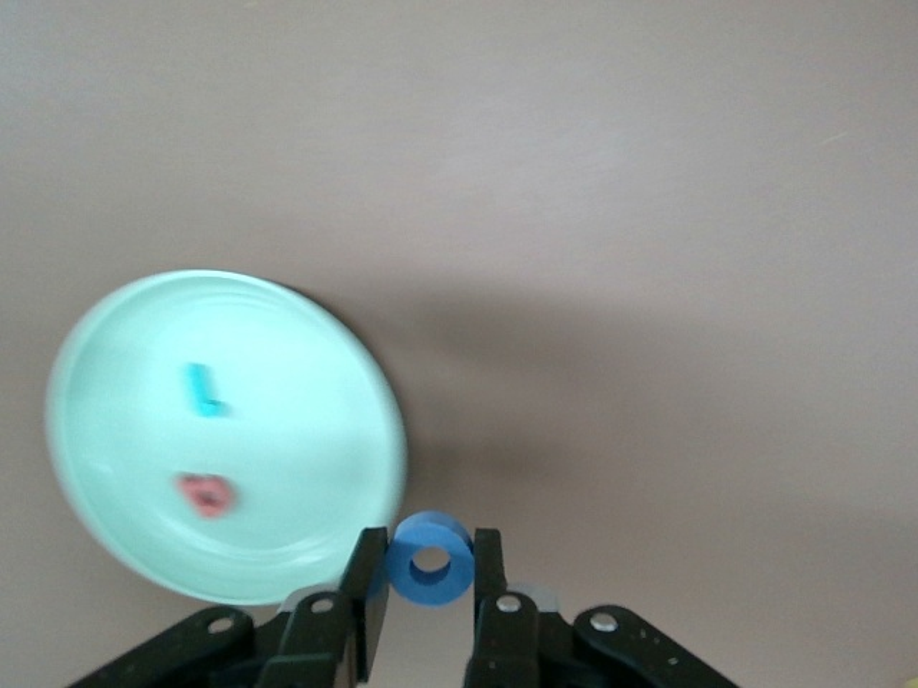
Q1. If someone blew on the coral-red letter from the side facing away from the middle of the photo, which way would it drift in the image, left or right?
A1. right

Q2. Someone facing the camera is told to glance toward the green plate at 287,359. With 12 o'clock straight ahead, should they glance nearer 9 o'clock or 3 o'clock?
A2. 3 o'clock

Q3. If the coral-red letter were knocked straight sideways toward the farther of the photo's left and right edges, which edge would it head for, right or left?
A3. right

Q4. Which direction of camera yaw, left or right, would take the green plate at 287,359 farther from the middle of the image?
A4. right

